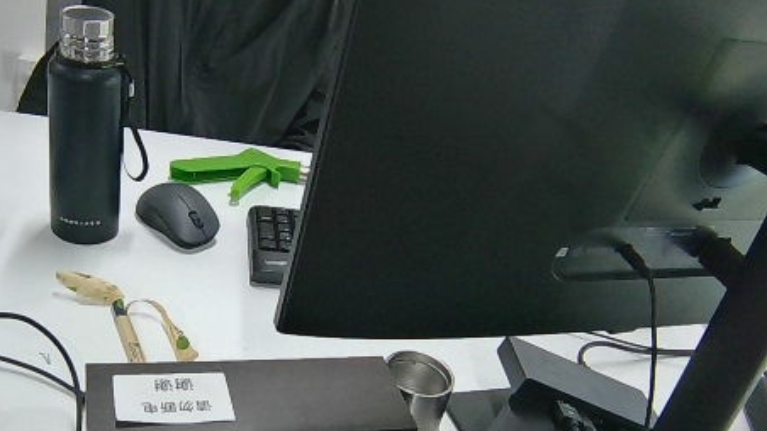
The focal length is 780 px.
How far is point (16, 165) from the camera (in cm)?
92.1
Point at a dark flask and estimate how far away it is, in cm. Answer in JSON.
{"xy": [87, 73], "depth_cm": 71.0}
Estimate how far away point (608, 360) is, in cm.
76.2
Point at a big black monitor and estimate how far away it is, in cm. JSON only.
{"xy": [574, 61], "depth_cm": 41.6}
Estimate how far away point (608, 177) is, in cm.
47.1
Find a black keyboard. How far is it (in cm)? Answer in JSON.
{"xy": [272, 226], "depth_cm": 84.7}
